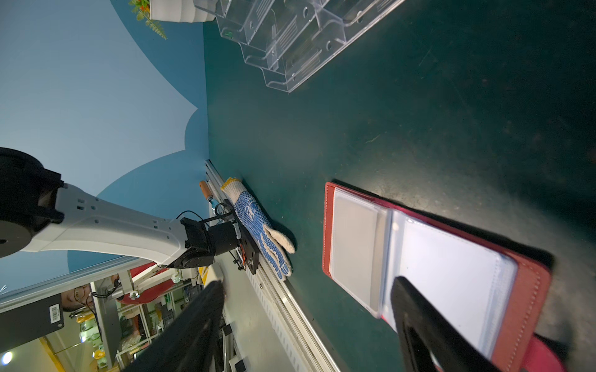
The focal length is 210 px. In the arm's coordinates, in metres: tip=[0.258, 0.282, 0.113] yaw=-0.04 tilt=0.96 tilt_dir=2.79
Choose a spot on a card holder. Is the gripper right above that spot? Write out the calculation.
Card holder: pixel (435, 257)
Going straight down, the gripper lands at: (413, 236)
Error right in the image ≈ 0.015 m
Error up in the image ≈ -0.008 m
Image right, in the arm's axes = (cos(yaw), sin(yaw)) = (cos(-0.04), sin(-0.04)) = (0.999, -0.040)
Image up, in the arm's axes = (-sin(yaw), cos(yaw)) = (0.040, 0.999)
Move = error right × image right + error up × image up = 0.015 × (0.999, -0.040) + (-0.008) × (0.040, 0.999) = (0.015, -0.009) m
Goal = tip + move = (0.258, 0.282) + (0.015, -0.009) = (0.273, 0.273) m
Distance to move = √(0.015² + (-0.009)²) = 0.017 m
Lined up (within 0.02 m)? 0.017 < 0.02, so yes
